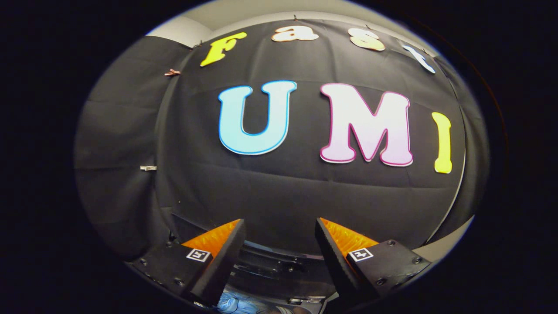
Where along the depth axis is the point at (249, 238), counting from the camera? (Unit: millimeters) Roughly is fine. Reply in plain English.
Approximately 547mm.

Work out how far the point at (172, 177) is from the camera's viewpoint. (Unit: millimeters) Roughly is fine. Reply in plain English.
Approximately 646mm.

Is the point at (180, 107) further back in the scene than the point at (346, 137)? Yes or no?
Yes.

